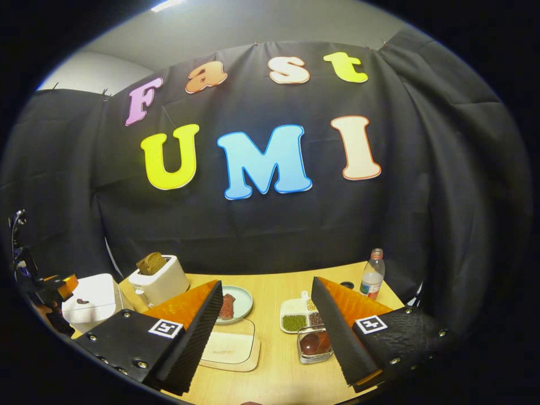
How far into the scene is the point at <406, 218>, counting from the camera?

62.7 centimeters

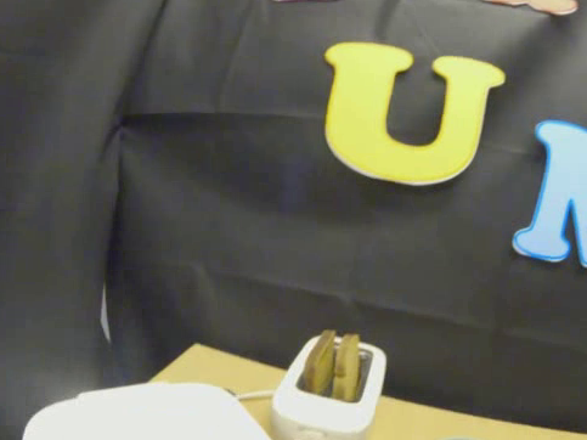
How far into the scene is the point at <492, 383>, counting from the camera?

68.2 centimeters

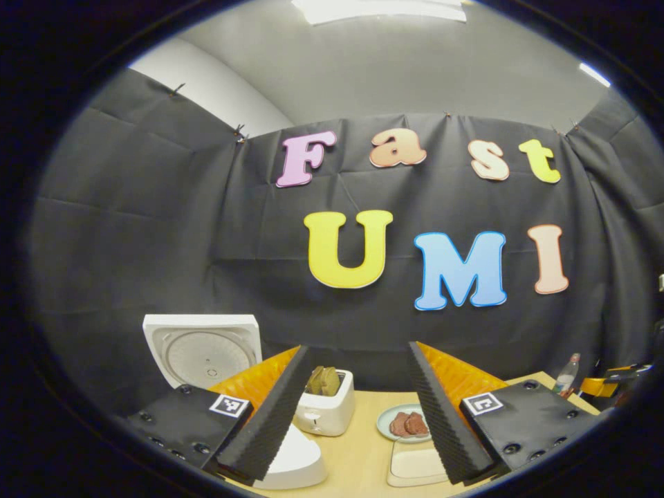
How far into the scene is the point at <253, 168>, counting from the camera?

109.0 centimeters

